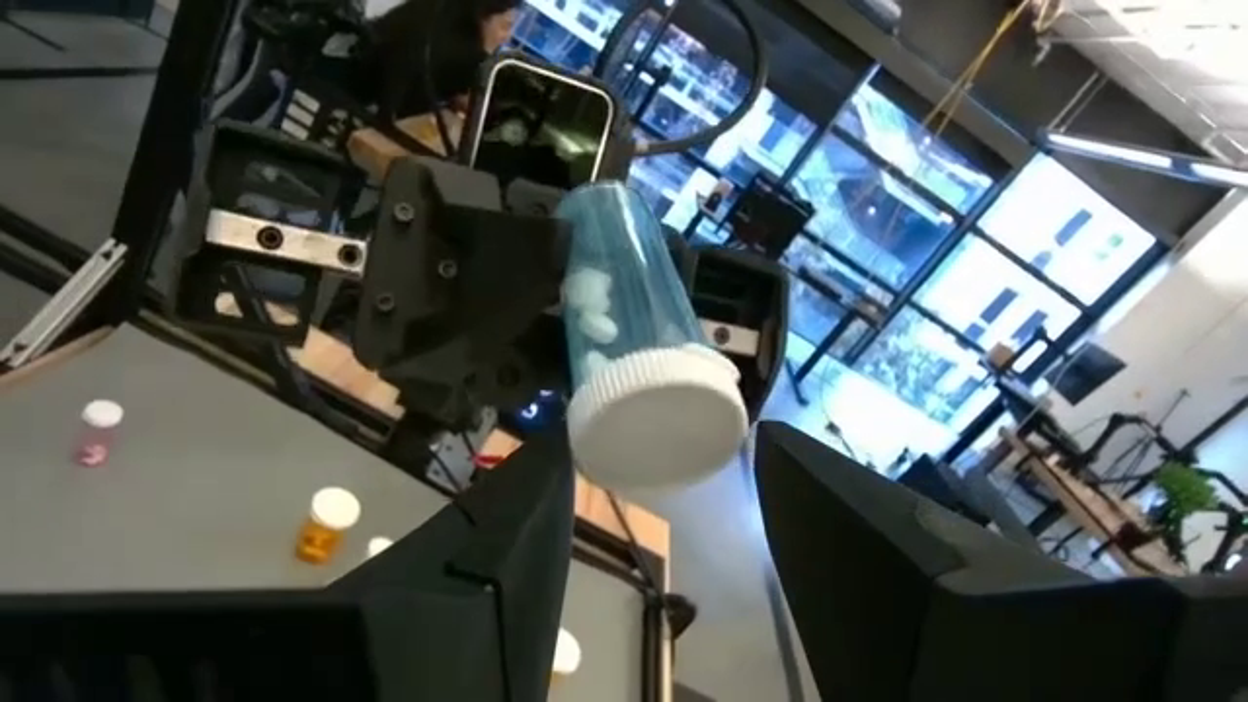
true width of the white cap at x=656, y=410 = 2.6 centimetres
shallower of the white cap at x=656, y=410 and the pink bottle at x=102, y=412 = the white cap
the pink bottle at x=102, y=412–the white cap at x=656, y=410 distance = 67.0 centimetres
